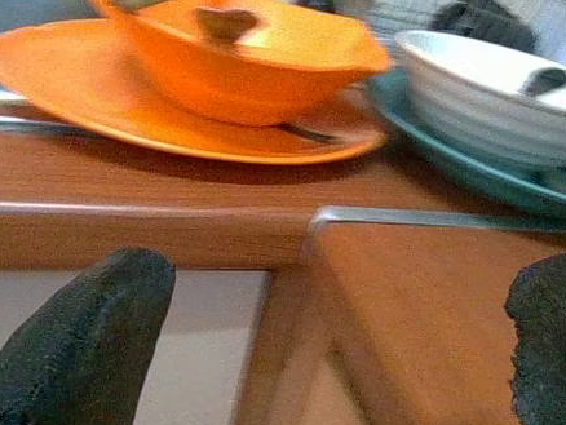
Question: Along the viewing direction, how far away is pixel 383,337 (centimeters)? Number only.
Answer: 20.0

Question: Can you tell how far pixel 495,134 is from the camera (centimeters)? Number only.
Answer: 29.8

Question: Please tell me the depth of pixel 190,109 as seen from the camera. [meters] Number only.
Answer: 0.303

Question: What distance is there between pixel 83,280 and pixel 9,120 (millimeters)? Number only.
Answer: 221

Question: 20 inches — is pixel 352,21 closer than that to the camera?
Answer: yes

